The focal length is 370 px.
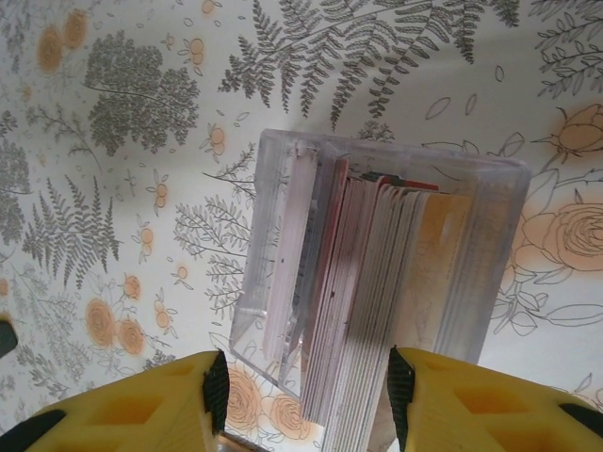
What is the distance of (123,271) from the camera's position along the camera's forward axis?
28.2cm

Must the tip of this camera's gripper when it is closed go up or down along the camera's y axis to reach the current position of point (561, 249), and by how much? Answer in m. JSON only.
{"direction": "up", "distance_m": 0.026}

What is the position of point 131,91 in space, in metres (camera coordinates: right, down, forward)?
(-0.125, -0.097, 0.264)

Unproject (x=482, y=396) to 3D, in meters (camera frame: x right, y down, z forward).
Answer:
(0.035, 0.033, 0.071)

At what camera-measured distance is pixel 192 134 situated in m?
0.236

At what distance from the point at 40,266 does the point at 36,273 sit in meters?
0.010

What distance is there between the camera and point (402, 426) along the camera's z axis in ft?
0.271

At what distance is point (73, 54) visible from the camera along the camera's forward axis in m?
0.298

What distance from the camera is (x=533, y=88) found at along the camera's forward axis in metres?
0.143

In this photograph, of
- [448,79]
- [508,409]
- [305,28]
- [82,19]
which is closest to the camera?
[508,409]

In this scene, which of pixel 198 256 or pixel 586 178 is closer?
pixel 586 178

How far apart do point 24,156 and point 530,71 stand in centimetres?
41.2

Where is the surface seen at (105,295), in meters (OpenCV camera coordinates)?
(-0.162, 0.056, 0.296)

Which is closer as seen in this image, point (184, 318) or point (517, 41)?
point (517, 41)

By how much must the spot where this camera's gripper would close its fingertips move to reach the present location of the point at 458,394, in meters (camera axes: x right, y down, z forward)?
(0.028, -0.004, -0.024)

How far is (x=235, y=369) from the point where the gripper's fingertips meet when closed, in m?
0.155

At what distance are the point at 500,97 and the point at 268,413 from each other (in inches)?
8.16

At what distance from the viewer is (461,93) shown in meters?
0.157

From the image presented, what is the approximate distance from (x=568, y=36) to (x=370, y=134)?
0.083 metres

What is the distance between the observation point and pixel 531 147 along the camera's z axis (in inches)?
5.70

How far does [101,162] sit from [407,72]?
0.240 meters

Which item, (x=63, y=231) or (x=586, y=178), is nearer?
(x=586, y=178)

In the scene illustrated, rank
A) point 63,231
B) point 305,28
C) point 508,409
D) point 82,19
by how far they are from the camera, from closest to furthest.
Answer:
point 508,409
point 305,28
point 82,19
point 63,231

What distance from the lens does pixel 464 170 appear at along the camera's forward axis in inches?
5.98

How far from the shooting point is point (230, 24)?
8.48 inches

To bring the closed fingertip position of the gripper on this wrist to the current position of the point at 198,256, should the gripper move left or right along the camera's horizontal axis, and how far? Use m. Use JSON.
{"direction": "left", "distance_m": 0.070}

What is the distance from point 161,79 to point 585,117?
0.238 metres
